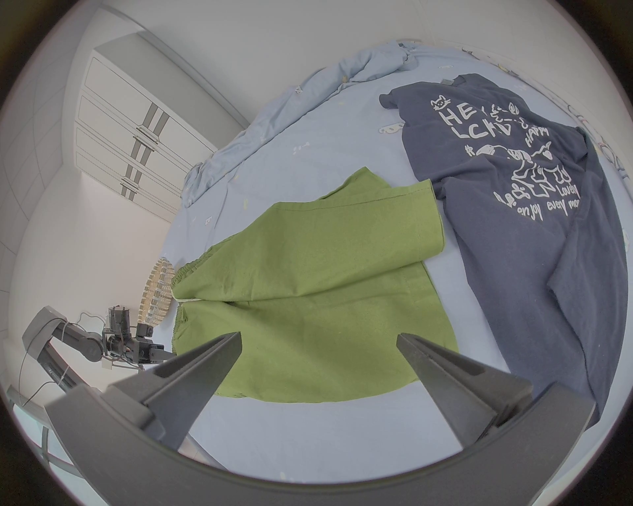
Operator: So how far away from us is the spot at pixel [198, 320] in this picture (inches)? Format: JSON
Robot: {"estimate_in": 11.3}
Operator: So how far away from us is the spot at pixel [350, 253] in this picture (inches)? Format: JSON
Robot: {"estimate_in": 6.9}
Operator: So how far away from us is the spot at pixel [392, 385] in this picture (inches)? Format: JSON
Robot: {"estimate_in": 4.4}
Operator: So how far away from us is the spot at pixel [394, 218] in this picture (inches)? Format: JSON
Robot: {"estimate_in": 6.2}
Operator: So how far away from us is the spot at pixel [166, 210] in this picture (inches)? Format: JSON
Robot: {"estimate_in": 64.3}
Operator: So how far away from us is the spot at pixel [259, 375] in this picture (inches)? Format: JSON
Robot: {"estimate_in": 7.3}
